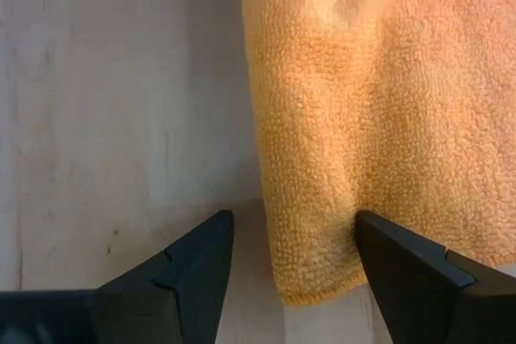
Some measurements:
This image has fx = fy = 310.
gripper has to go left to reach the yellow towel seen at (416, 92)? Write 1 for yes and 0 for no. 0
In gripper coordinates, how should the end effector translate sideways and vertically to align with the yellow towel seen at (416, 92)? right: 3.8 cm and up: 4.4 cm
